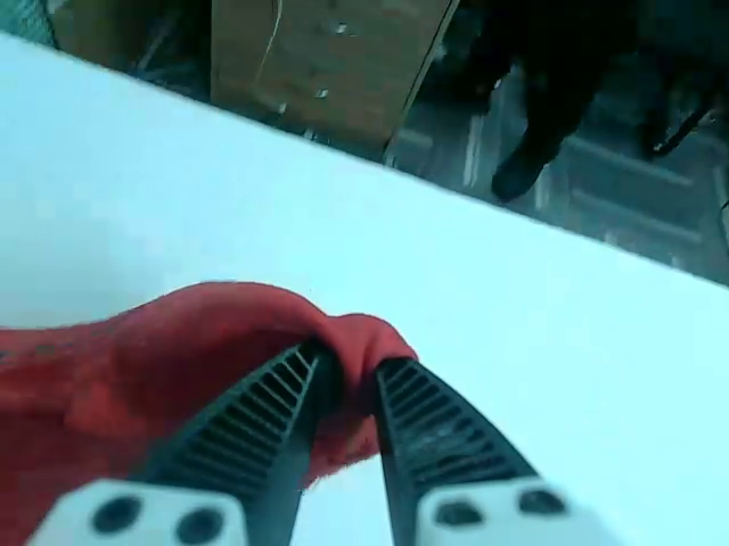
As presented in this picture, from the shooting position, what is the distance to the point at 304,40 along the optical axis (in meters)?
1.259

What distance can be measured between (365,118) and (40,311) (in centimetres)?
118.2

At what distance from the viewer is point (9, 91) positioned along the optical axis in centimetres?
42.5

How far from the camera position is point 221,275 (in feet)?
1.299

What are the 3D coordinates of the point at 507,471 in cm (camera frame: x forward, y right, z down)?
(8.4, 2.1, 3.2)

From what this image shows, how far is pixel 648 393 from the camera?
446 mm

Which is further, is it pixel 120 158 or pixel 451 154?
pixel 451 154

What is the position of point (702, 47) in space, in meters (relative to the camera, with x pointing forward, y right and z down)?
(1.639, 1.040, -0.725)

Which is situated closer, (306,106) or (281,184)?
(281,184)

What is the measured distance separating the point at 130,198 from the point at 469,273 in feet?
0.946

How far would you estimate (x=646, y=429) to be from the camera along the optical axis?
428 mm

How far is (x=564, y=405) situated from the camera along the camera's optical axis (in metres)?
0.420

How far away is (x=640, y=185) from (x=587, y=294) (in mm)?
1416

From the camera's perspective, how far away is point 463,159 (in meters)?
1.537

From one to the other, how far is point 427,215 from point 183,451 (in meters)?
0.406

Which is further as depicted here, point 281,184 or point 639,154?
point 639,154

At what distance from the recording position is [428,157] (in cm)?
150.8
